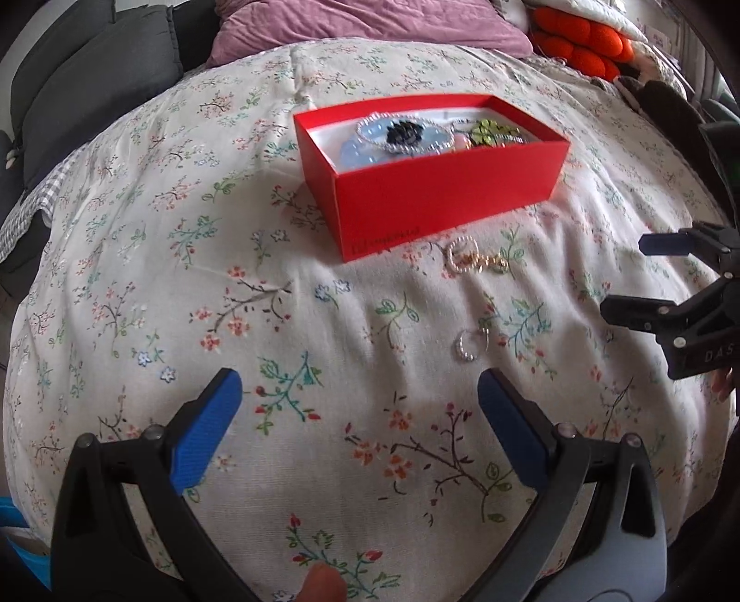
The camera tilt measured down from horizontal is 58 deg.
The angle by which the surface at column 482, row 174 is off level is 88 deg.
